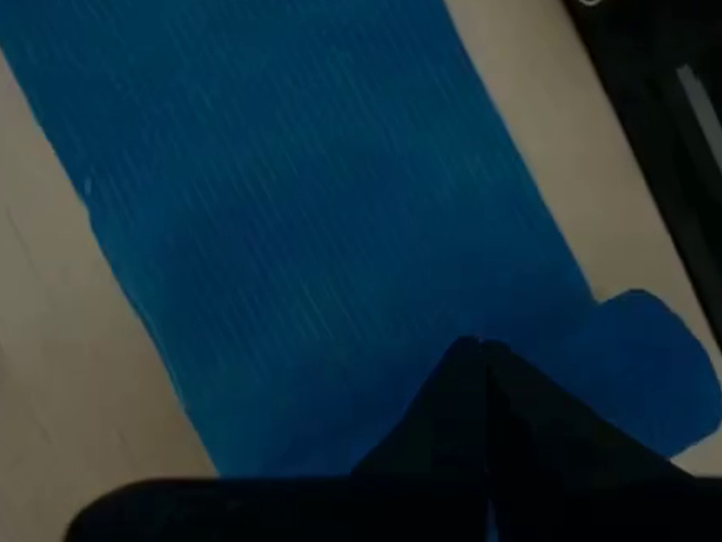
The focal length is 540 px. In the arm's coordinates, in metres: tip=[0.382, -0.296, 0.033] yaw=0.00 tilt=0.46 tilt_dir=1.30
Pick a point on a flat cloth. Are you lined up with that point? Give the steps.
Flat cloth: at (396, 326)
Where the gripper would land: (463, 357)
Error right in the image ≈ -0.017 m
Error up in the image ≈ 0.008 m
Image right, in the arm's axes = (cos(yaw), sin(yaw)) = (cos(0.00), sin(0.00)) = (1.000, 0.000)
Image up, in the arm's axes = (-sin(yaw), cos(yaw)) = (0.000, 1.000)
Move = error right · image right + error up · image up = -0.017 · (1.000, 0.000) + 0.008 · (0.000, 1.000) = (-0.017, 0.008) m
Goal = tip + move = (0.382, -0.296) + (-0.017, 0.008) = (0.365, -0.288) m
Length of the move = √((-0.017)² + 0.008²) = 0.019 m
Lined up (within 0.02 m)? 0.019 < 0.02, so yes
